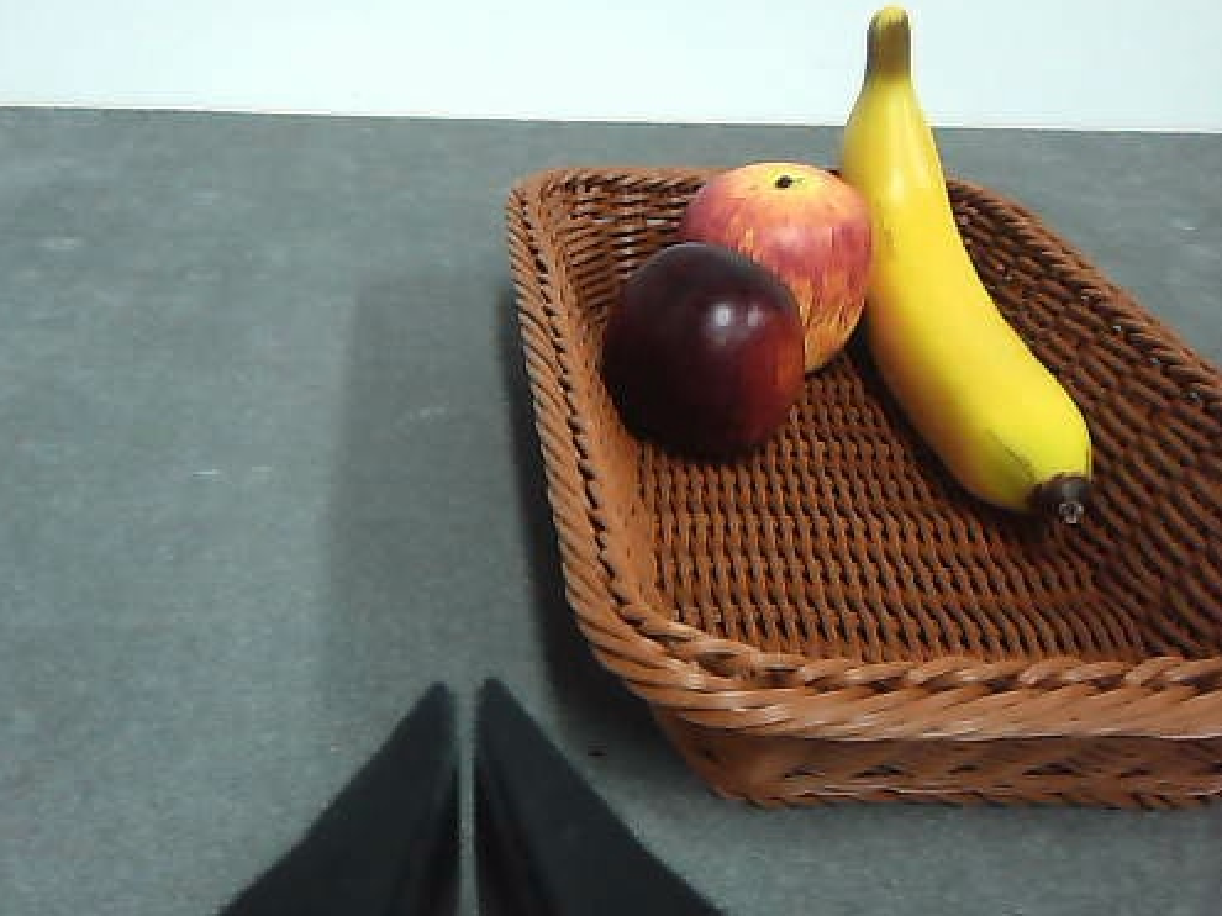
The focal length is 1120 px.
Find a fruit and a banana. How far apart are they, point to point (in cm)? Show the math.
Fruit: pixel (786, 216), depth ~ 37.2 cm
Banana: pixel (988, 408), depth ~ 32.8 cm
Offset in the image plane ~ 8.0 cm
Depth offset = 37.2 - 32.8 = 4.4 cm
Distance = sqrt(offset in the image plane**2 + depth offset**2) = sqrt(8.0**2 + 4.4**2) = 9.1 cm
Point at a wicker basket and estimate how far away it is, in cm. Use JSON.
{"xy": [835, 628], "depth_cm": 29.7}
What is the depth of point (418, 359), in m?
0.432
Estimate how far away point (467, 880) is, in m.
0.239
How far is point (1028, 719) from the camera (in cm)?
20.6
